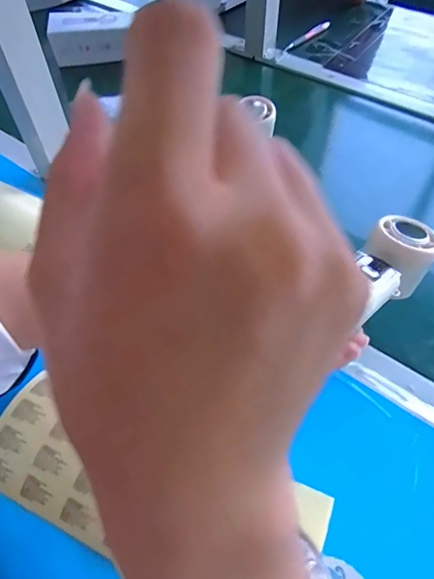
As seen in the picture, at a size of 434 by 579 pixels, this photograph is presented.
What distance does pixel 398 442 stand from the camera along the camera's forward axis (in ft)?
1.100

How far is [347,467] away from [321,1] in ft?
3.356

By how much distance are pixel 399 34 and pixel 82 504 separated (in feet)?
3.043

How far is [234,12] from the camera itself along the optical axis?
34.27 inches

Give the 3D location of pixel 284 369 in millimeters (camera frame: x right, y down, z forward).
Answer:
(15, 18, 93)

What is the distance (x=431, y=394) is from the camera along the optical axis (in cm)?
36.0

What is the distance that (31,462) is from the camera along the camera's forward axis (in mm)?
309

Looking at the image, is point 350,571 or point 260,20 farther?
point 260,20

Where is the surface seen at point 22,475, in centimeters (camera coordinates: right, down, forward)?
(-14.6, 14.0, 30.7)

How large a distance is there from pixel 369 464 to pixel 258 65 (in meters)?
0.681

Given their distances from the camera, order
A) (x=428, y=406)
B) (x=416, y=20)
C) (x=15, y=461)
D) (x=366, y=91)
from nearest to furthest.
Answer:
(x=15, y=461) → (x=428, y=406) → (x=366, y=91) → (x=416, y=20)

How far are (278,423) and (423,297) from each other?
36.8 cm

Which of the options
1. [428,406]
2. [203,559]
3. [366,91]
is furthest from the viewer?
[366,91]

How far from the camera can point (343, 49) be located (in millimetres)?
747

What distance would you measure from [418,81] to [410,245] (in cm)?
47.7

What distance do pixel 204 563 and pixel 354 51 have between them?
85.6 centimetres

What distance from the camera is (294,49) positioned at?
2.473 feet

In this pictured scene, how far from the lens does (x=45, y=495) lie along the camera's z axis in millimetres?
300

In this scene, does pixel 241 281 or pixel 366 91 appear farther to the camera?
pixel 366 91

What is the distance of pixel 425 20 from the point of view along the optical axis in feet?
2.677

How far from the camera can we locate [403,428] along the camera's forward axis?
1.098 ft

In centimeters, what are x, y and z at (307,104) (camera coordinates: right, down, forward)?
(20.6, -42.4, 93.3)

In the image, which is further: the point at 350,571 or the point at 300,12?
the point at 300,12
